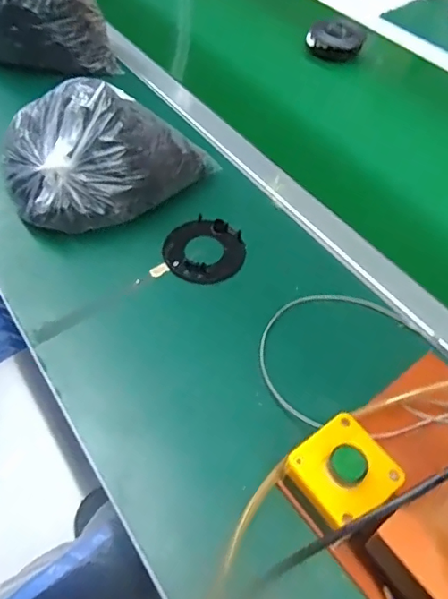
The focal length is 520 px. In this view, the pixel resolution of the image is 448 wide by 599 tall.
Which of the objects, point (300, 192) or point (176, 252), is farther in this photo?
point (300, 192)

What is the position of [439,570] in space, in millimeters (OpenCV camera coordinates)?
(139, 173, 359)

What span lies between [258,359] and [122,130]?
11.47 inches

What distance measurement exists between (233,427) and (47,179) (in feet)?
1.10

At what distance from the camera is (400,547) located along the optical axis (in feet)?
1.19

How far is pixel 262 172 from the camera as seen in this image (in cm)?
69.0

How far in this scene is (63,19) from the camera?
73.3cm

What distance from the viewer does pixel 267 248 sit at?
2.038ft

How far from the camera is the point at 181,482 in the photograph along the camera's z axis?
47.6 cm

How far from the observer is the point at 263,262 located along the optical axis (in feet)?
1.99

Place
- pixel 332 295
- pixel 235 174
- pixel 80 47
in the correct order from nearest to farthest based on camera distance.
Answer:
pixel 332 295 → pixel 235 174 → pixel 80 47

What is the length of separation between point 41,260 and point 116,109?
0.20 metres

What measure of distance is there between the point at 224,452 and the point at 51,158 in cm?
36.2

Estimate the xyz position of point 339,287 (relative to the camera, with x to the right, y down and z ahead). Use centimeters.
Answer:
(13.1, -1.5, 59.7)

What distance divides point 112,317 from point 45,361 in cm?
8.3

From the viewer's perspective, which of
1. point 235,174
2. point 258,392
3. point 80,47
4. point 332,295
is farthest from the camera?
point 80,47

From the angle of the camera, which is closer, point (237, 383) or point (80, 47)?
point (237, 383)

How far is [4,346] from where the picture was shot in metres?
0.86

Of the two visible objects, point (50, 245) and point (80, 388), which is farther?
point (50, 245)

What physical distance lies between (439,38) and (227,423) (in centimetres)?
82.7

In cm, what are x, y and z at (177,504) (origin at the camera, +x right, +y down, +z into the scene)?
(-4.1, 17.5, 46.8)

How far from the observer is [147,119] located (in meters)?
0.60

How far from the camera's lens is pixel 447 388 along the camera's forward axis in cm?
48.7
